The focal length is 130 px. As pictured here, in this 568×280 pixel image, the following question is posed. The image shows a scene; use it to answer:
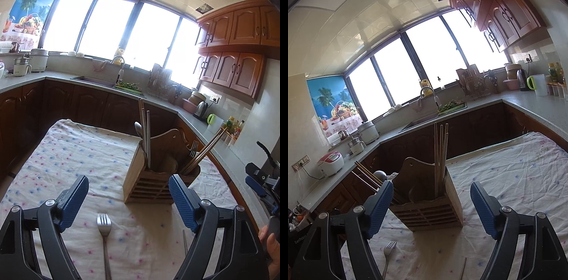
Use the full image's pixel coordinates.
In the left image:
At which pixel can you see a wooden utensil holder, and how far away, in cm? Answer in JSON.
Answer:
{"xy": [147, 185], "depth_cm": 26.7}

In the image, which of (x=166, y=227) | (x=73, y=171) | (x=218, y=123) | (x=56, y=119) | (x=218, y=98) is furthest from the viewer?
(x=218, y=98)

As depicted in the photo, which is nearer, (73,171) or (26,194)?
(26,194)

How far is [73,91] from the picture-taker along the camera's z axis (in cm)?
110.2

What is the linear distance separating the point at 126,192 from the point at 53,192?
0.169 meters

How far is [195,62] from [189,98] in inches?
23.14

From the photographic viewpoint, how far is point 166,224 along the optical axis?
0.896 feet

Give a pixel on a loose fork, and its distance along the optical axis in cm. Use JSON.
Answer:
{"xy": [104, 233], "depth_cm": 20.0}

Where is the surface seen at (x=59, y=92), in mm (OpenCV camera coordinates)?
(-792, -479, 1081)

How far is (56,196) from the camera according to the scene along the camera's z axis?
228 mm

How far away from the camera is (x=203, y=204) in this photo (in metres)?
0.072

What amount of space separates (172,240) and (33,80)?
4.525ft

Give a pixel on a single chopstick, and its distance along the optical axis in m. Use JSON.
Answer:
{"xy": [185, 241], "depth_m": 0.238}

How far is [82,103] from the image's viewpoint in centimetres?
118.0

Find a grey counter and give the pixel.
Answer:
(5, 88)

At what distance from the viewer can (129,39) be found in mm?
1496

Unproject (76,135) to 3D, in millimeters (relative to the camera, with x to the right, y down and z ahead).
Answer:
(-231, -18, 446)

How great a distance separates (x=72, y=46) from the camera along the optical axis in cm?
141.7

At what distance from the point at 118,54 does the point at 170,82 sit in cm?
76.2

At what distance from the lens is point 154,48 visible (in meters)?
1.595

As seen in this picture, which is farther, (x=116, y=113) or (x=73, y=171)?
(x=116, y=113)

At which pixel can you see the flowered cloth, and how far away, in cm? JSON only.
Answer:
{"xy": [69, 155], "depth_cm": 35.1}
